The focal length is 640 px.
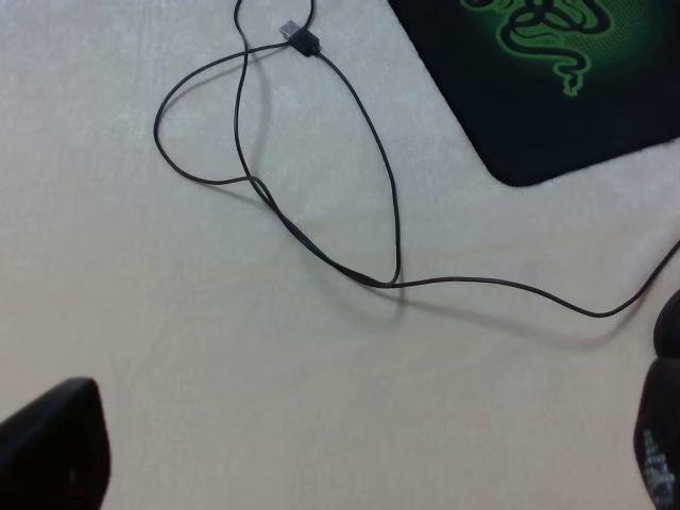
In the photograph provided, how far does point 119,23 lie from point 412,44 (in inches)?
8.55

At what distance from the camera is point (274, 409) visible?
33.8cm

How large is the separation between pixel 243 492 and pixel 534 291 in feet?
0.635

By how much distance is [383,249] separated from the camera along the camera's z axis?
0.386 metres

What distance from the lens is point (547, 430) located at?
33.4 centimetres

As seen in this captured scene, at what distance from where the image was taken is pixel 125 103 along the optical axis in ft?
1.453

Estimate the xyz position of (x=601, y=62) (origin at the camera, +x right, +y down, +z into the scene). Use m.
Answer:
(0.183, -0.140, 0.463)

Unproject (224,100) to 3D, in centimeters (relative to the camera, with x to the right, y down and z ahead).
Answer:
(-8.3, -10.9, 44.5)

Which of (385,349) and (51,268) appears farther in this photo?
(51,268)

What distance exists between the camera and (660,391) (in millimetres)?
115

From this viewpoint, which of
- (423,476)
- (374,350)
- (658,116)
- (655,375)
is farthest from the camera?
(658,116)

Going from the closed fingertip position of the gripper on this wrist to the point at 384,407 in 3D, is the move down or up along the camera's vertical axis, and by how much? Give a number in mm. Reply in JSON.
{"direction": "down", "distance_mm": 48}

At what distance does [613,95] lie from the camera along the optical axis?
44.8 cm

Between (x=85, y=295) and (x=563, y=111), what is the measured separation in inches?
12.91

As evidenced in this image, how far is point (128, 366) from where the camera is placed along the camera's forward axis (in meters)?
0.349

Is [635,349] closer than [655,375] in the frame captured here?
No

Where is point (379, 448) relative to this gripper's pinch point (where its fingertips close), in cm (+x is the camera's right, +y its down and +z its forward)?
(1.4, 6.6, 20.4)

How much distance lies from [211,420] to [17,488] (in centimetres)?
24.8

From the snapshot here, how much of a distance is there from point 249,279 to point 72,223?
11.6cm

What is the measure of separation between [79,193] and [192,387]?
151 mm

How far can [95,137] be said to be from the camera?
42.8 centimetres

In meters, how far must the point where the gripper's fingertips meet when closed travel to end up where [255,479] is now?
0.217

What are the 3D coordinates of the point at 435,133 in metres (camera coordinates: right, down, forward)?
(0.060, -0.084, 0.432)

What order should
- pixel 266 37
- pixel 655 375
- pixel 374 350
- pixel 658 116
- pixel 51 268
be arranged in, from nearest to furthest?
pixel 655 375, pixel 374 350, pixel 51 268, pixel 658 116, pixel 266 37

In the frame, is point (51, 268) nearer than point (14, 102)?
Yes

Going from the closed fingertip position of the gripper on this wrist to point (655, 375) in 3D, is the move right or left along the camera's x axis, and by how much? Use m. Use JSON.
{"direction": "right", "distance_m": 0.053}

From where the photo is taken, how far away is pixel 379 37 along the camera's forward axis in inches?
18.80
